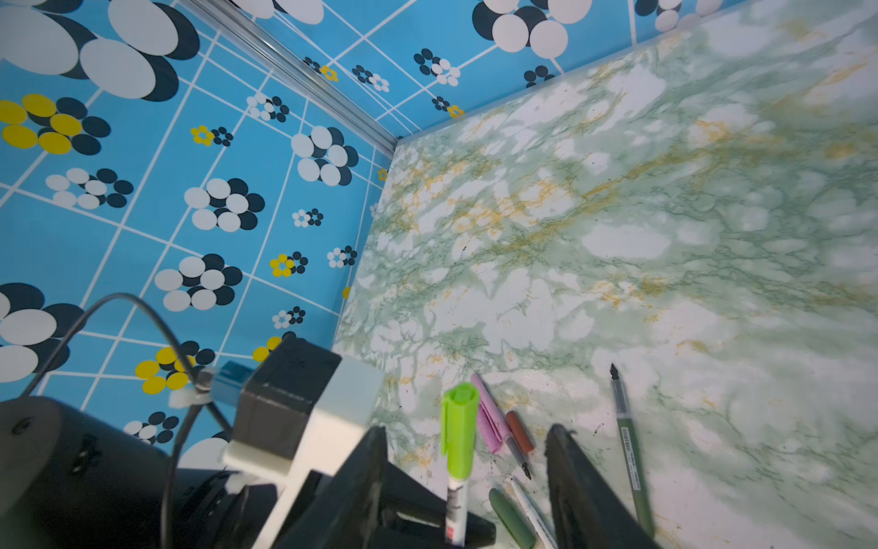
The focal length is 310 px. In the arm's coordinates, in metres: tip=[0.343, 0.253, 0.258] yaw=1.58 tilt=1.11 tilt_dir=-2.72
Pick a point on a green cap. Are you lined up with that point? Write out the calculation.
Green cap: at (461, 399)
Spot straight below the gripper: (640, 441)
Offset right in the image ~ -0.011 m
Offset up in the image ~ 0.014 m
Image right, in the arm's axes = (cos(yaw), sin(yaw)) = (cos(1.58), sin(1.58)) = (-0.009, 1.000)
Image up, in the arm's axes = (-sin(yaw), cos(yaw)) = (-1.000, -0.009)
Move = offset right * image right + offset up * image up = -0.011 * (-0.009, 1.000) + 0.014 * (-1.000, -0.009) = (-0.014, -0.011) m
New position = tip + move = (0.343, 0.253) + (-0.014, -0.011) = (0.329, 0.242) m
Distance to move = sqrt((-0.014)**2 + (-0.011)**2) = 0.018 m
Lined up (within 0.02 m)? 0.018 < 0.02, so yes
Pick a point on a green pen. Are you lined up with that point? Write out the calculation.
Green pen: at (623, 414)
Spot straight below the gripper: (640, 441)
Offset right in the image ~ -0.008 m
Offset up in the image ~ 0.020 m
Image right, in the arm's axes = (cos(yaw), sin(yaw)) = (cos(1.58), sin(1.58)) = (-0.009, 1.000)
Image up, in the arm's axes = (-sin(yaw), cos(yaw)) = (-1.000, -0.009)
Move = offset right * image right + offset up * image up = -0.008 * (-0.009, 1.000) + 0.020 * (-1.000, -0.009) = (-0.020, -0.008) m
New position = tip + move = (0.343, 0.253) + (-0.020, -0.008) = (0.323, 0.245) m
Distance to move = sqrt((-0.020)**2 + (-0.008)**2) = 0.022 m
Lined up (within 0.02 m)? 0.022 >= 0.02, so no
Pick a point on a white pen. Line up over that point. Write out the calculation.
White pen: at (522, 498)
Spot straight below the gripper: (640, 441)
Offset right in the image ~ -0.118 m
Offset up in the image ~ -0.045 m
Image right, in the arm's axes = (cos(yaw), sin(yaw)) = (cos(1.58), sin(1.58)) = (-0.009, 1.000)
Image up, in the arm's axes = (-sin(yaw), cos(yaw)) = (-1.000, -0.009)
Move = offset right * image right + offset up * image up = -0.118 * (-0.009, 1.000) + (-0.045) * (-1.000, -0.009) = (0.046, -0.118) m
New position = tip + move = (0.343, 0.253) + (0.046, -0.118) = (0.389, 0.135) m
Distance to move = sqrt(0.046**2 + (-0.118)**2) = 0.127 m
Lined up before the move (within 0.02 m)? 0.127 >= 0.02, so no
